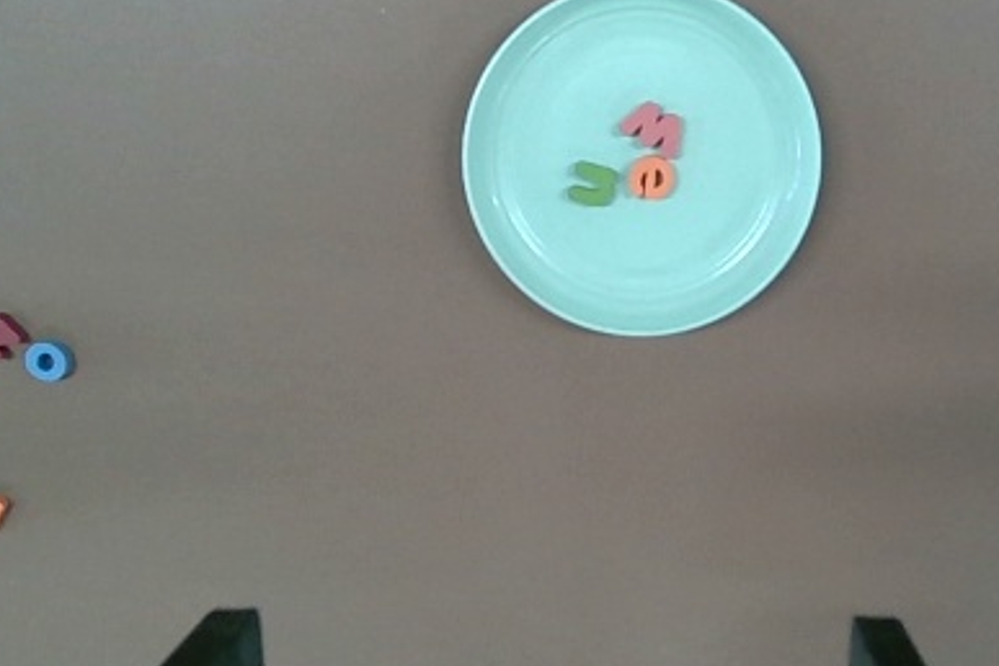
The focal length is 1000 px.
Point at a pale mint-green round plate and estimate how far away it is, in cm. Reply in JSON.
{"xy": [633, 264], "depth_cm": 58.7}
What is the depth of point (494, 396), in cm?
61.3
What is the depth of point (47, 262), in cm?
59.9
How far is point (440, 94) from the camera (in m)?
0.573
